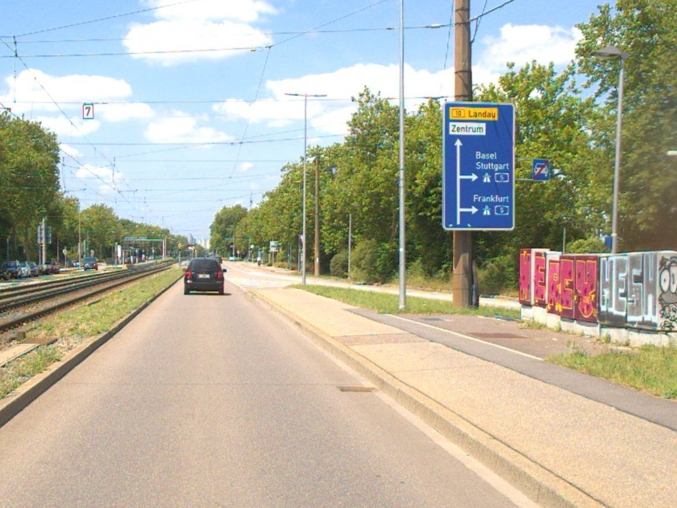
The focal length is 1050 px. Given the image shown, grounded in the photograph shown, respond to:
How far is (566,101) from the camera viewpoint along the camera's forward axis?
55181 millimetres

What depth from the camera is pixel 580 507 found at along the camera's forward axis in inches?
252

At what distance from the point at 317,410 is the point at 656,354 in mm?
4841

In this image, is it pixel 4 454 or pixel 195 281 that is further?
pixel 195 281

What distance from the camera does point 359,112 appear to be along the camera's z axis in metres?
77.4

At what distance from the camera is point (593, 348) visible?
50.6 ft

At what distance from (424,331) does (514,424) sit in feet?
34.1

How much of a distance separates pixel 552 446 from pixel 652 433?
3.16ft

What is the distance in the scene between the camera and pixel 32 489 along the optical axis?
665cm

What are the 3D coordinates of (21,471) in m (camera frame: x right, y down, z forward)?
(-2.26, 1.48, 7.29)

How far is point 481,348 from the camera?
50.7 feet

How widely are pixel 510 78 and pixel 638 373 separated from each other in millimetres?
46271

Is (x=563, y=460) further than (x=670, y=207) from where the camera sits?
No

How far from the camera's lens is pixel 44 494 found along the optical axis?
6.61 metres

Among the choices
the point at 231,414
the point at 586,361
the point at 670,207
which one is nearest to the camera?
the point at 231,414

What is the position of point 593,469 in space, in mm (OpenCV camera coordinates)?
(1671, 1355, 7096)

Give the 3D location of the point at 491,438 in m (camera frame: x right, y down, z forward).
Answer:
(1.20, 1.40, 8.42)

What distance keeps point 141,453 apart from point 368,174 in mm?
67858

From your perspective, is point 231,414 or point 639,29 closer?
point 231,414

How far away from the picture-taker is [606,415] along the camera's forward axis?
30.4 feet

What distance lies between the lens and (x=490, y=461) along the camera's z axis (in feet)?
27.0

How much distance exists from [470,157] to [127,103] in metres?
9.81

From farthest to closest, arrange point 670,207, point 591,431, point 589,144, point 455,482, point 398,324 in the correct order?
point 589,144 → point 670,207 → point 398,324 → point 591,431 → point 455,482
